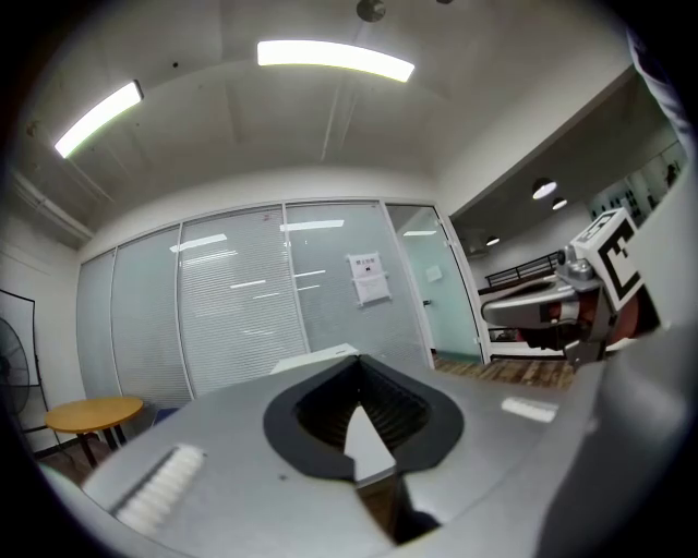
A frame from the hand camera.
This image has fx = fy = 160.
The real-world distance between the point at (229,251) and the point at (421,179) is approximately 2.59 m.
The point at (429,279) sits 2.35 m from the camera.
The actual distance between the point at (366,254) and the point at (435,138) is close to 2.20 m.
